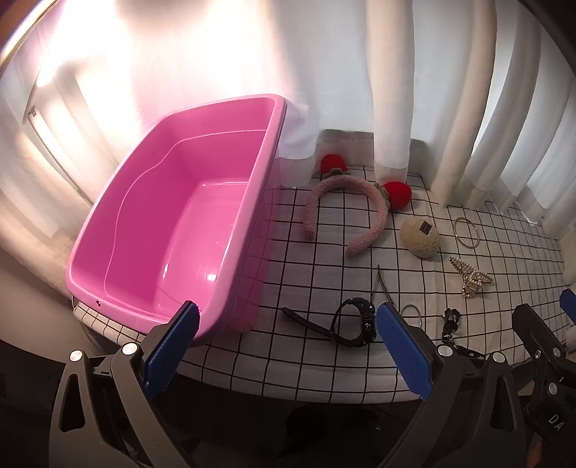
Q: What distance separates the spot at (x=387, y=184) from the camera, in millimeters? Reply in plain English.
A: The camera sees the spot at (x=387, y=184) at a depth of 377 mm.
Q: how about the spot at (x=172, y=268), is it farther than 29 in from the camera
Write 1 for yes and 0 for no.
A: 0
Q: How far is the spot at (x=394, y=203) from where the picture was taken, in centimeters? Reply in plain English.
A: Relative to the camera, the spot at (x=394, y=203) sits at a depth of 36.5 cm.
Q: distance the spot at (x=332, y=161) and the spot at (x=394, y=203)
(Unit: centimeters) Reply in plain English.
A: The vector from the spot at (x=332, y=161) to the spot at (x=394, y=203) has a length of 14.9 cm.
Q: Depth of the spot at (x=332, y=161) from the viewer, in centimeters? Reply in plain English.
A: The spot at (x=332, y=161) appears at a camera distance of 42.2 cm.
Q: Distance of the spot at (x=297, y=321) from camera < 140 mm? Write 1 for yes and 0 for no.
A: 0
